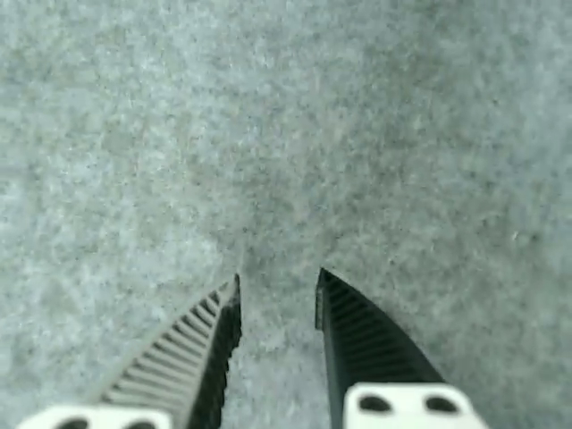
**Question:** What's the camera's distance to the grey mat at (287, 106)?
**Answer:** Close to 13.5 cm.

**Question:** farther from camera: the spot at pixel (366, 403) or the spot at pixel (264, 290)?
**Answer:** It's the spot at pixel (264, 290).

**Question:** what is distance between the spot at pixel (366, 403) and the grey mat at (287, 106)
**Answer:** approx 9.4 cm

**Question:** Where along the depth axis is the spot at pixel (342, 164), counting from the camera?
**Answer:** Depth: 13.6 cm.

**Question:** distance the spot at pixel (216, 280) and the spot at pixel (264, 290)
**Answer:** The distance is about 1.7 cm.

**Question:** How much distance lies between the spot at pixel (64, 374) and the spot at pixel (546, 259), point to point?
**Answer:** About 17.0 cm apart.

